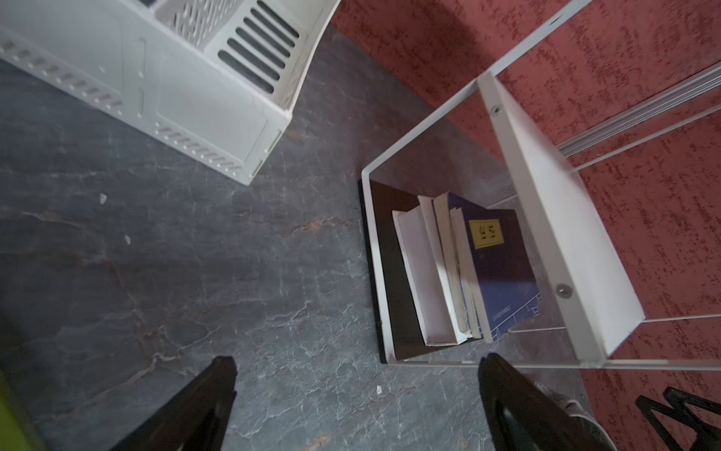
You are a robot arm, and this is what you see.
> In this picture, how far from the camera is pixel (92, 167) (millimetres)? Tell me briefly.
Seen from the camera, pixel (92, 167) lies at a depth of 165 mm.
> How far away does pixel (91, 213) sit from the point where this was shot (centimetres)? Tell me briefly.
In camera coordinates, pixel (91, 213) has a depth of 15.7 cm.
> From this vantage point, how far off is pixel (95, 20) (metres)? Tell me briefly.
Seen from the camera, pixel (95, 20) lies at a depth of 0.128 m.
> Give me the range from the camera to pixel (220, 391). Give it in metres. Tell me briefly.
Pixel (220, 391) has a depth from the camera of 0.086 m.
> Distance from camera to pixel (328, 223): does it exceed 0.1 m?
yes
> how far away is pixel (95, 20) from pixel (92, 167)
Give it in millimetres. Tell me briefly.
distance from pixel (92, 167) to pixel (95, 20) is roughly 82 mm
